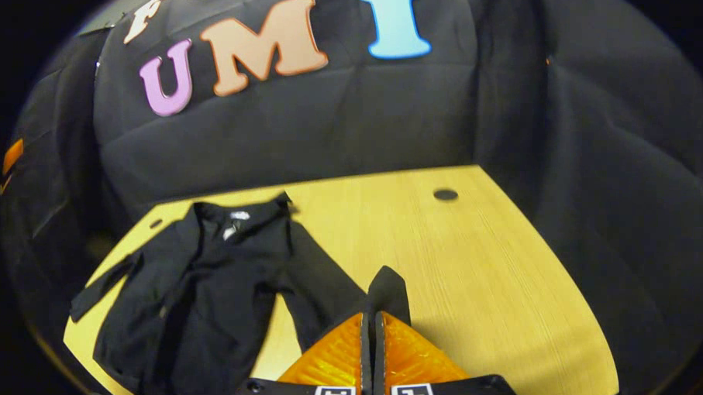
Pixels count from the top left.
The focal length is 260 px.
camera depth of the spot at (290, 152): 771 mm
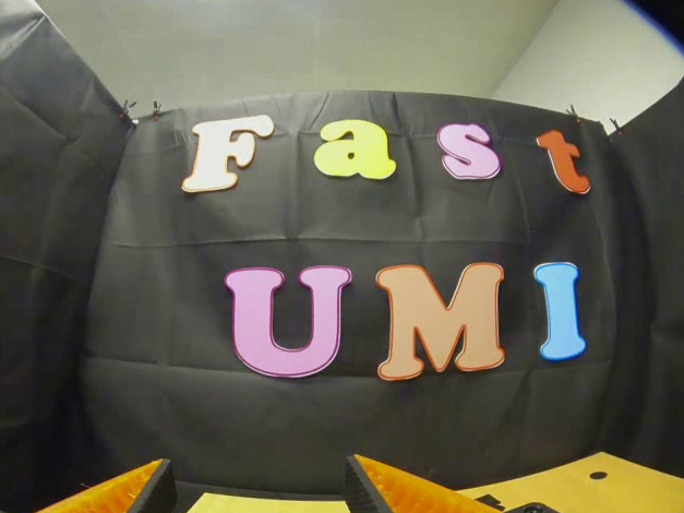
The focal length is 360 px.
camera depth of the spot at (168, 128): 1068 mm
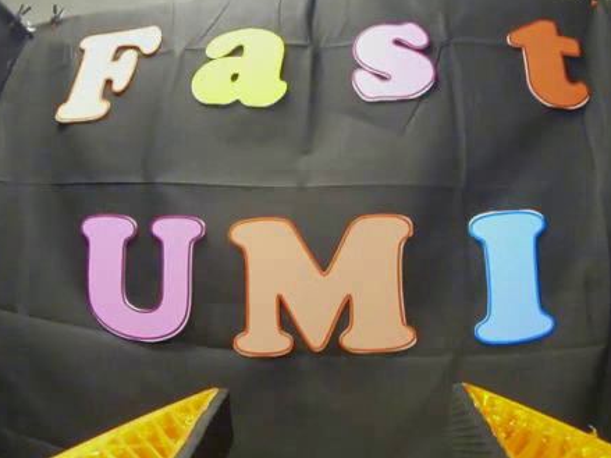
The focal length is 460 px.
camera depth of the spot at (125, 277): 900 mm
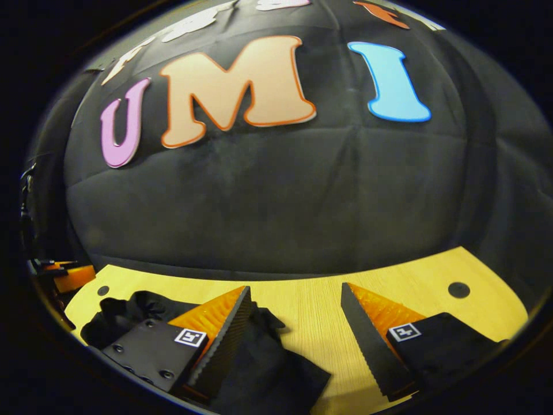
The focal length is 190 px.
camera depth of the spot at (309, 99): 338 mm
